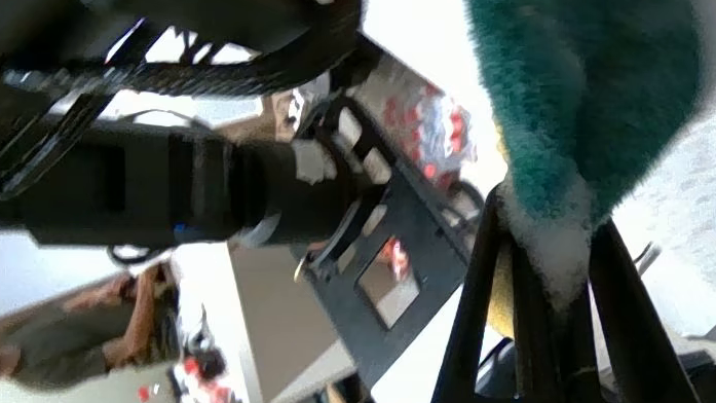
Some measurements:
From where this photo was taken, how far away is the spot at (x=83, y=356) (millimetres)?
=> around 3349 mm
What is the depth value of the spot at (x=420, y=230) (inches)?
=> around 19.8 in
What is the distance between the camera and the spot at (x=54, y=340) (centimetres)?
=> around 334.9 cm
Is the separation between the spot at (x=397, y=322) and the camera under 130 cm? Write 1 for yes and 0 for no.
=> 1
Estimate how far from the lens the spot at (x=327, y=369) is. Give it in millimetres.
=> around 1742 mm
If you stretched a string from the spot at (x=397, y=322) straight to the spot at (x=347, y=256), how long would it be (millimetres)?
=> around 77 mm
